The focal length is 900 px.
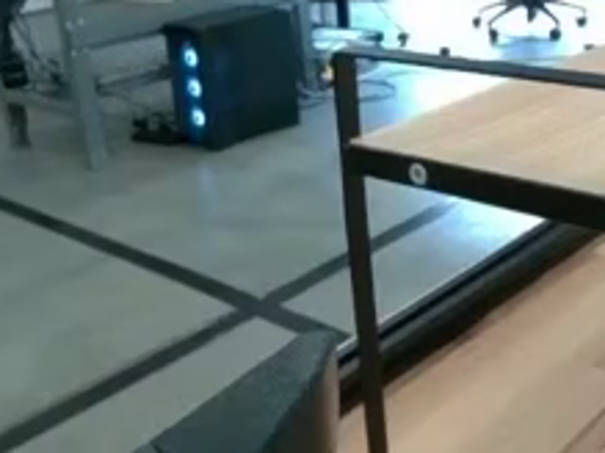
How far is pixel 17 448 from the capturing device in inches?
76.95

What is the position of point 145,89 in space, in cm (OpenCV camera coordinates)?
(-68.5, -61.1, 408.4)

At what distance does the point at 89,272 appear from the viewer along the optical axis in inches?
109.03

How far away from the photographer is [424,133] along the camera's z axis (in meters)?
0.331

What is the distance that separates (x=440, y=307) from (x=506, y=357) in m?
0.047

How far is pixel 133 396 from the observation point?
6.829 ft

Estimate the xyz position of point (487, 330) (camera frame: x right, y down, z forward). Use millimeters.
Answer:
(102, 57, 483)

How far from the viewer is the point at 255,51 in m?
3.647

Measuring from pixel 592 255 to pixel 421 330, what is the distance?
15.1 cm

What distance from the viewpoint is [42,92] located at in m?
3.920

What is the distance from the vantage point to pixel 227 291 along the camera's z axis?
2.532 meters

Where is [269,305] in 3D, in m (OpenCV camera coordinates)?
(-0.080, 0.210, 2.428)

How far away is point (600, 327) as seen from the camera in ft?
1.545

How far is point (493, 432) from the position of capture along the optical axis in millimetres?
399
